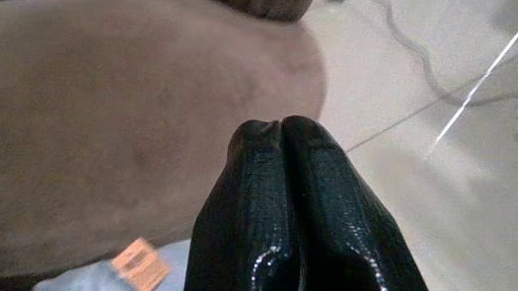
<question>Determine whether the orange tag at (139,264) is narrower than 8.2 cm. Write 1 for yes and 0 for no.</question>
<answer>1</answer>
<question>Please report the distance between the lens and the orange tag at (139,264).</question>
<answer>0.414 m</answer>
